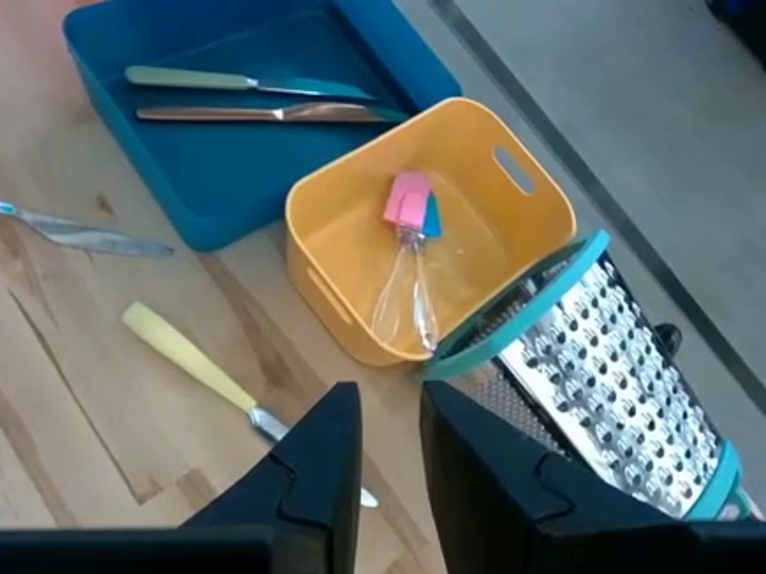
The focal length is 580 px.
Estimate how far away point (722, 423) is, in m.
1.599
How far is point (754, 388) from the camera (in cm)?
166.8
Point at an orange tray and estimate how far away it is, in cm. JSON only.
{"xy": [509, 222], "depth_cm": 48.0}
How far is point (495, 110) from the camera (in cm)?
175.4
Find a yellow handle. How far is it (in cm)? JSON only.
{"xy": [145, 323], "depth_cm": 38.6}
